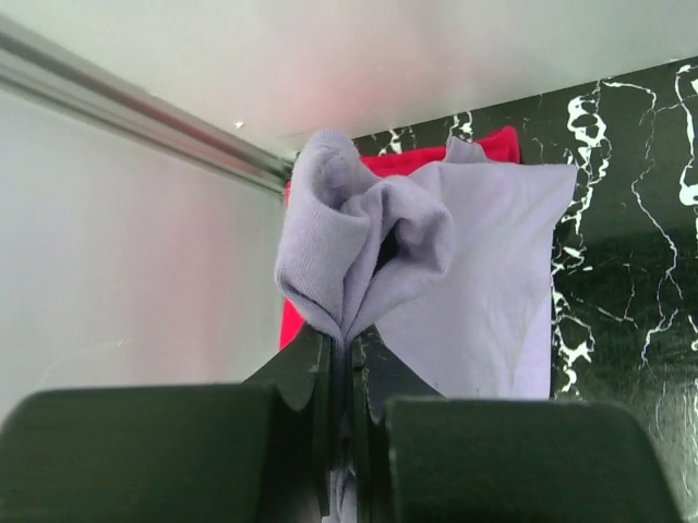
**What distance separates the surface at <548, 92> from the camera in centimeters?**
About 34.9 cm

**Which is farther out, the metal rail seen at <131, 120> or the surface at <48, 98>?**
The metal rail seen at <131, 120>

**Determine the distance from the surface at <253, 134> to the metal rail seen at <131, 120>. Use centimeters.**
About 11.7 cm

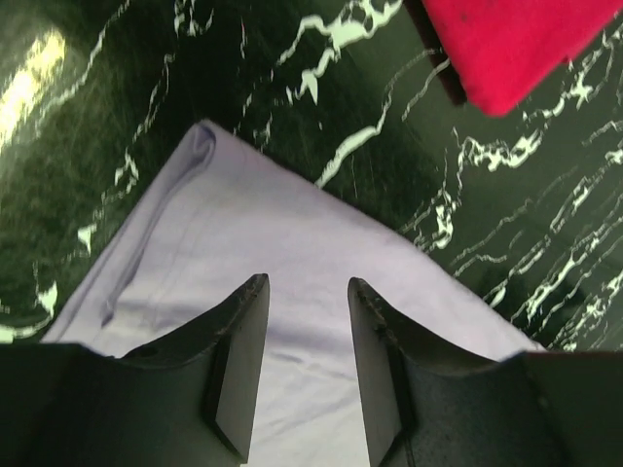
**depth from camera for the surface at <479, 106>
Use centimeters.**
About 19.6 cm

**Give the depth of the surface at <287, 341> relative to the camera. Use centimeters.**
About 21.8 cm

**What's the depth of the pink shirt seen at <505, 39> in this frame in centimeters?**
About 17.6 cm

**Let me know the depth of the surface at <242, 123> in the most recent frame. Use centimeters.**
About 16.2 cm

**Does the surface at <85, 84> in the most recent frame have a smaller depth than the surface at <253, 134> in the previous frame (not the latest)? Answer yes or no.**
Yes

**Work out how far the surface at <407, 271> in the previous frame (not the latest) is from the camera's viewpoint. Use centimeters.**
About 13.2 cm

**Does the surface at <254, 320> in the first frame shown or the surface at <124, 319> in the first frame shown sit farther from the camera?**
The surface at <254, 320> in the first frame shown

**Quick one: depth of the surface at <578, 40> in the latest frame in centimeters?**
About 18.9 cm

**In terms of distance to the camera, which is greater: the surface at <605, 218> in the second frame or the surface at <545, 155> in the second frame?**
The surface at <605, 218> in the second frame

